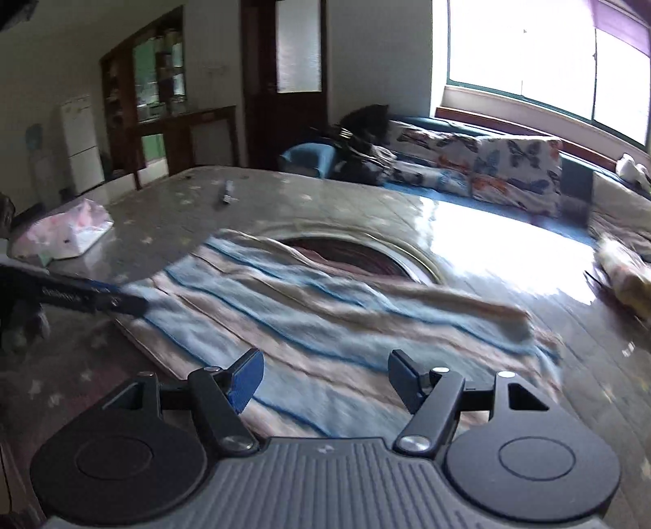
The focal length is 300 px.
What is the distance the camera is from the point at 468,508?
34mm

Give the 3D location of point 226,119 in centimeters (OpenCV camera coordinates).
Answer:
(-94.7, -155.6, 249.0)

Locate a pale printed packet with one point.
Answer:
(65, 236)

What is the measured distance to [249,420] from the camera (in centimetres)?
18.4

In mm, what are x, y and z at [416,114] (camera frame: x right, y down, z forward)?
(626, -1151, 1786)

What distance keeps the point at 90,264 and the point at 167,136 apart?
3.190 metres

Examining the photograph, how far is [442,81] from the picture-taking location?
2028 mm

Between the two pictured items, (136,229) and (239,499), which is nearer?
(239,499)

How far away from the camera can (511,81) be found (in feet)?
5.971

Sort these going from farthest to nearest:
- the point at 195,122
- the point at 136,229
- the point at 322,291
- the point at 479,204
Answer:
the point at 195,122 → the point at 479,204 → the point at 136,229 → the point at 322,291

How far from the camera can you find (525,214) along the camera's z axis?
1378 mm

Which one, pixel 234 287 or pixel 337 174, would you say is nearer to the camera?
pixel 234 287

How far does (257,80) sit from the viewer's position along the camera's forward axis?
2.345 m

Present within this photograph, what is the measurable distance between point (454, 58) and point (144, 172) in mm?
3947

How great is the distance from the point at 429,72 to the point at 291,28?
1.442m

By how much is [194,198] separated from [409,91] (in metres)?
1.824

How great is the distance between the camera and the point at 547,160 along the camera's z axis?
4.350 feet

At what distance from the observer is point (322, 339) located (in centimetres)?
25.2
